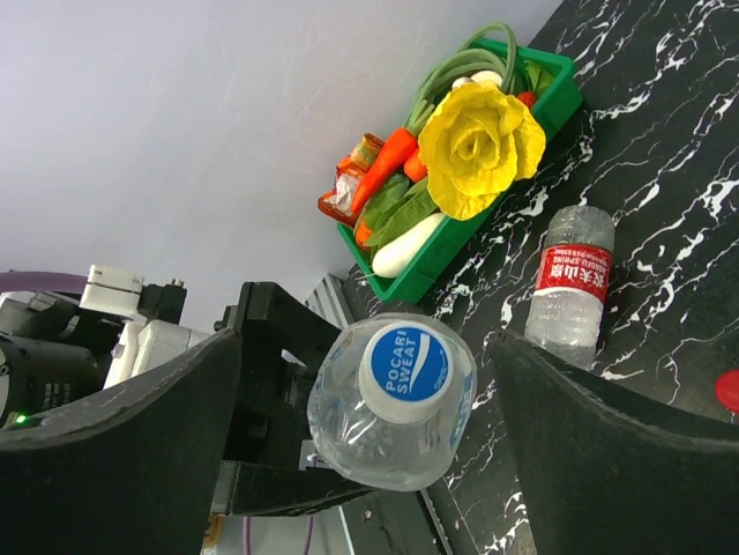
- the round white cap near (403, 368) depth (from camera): 144 mm
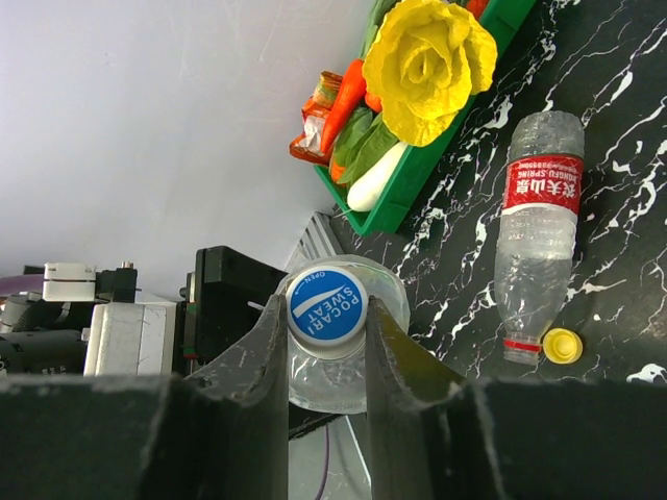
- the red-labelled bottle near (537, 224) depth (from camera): 355 mm
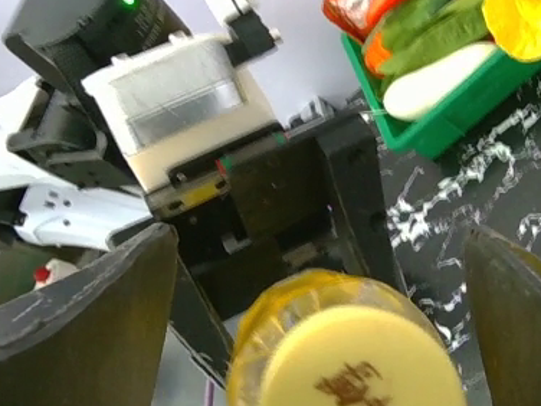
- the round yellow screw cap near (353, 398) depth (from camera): 77 mm
